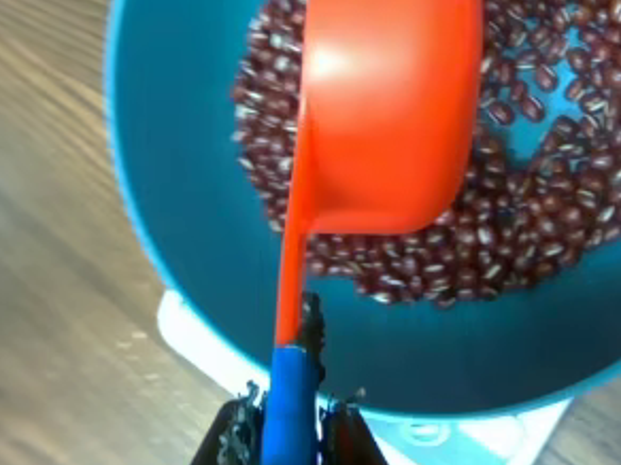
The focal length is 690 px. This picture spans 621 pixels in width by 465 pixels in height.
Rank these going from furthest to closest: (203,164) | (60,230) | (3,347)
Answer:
(3,347) → (60,230) → (203,164)

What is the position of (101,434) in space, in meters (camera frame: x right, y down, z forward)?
(-0.101, 0.097, 0.339)

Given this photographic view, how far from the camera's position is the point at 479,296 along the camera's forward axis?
202mm

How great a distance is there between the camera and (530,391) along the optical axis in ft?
0.51

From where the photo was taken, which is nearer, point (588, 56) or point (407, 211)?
point (407, 211)

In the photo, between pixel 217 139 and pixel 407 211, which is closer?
pixel 407 211

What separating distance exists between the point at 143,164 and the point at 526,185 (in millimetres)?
113

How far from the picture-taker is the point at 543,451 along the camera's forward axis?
0.810ft

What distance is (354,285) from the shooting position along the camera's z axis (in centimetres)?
21.6

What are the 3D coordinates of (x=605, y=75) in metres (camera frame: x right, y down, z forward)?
(0.081, -0.044, 0.187)

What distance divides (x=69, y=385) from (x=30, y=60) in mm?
165

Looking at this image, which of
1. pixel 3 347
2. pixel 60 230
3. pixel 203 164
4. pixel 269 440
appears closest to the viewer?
pixel 269 440

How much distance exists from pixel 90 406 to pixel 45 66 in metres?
0.17

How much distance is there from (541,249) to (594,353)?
4.4 cm

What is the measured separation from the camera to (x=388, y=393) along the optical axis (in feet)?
0.56

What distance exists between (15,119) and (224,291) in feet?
0.69

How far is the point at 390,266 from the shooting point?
21.1cm

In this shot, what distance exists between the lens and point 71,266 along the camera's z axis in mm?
342

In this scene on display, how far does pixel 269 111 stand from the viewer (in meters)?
0.22

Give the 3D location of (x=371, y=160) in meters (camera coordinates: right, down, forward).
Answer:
(0.010, -0.012, 0.117)

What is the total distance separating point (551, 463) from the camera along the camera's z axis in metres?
0.25

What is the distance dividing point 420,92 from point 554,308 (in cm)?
9.5
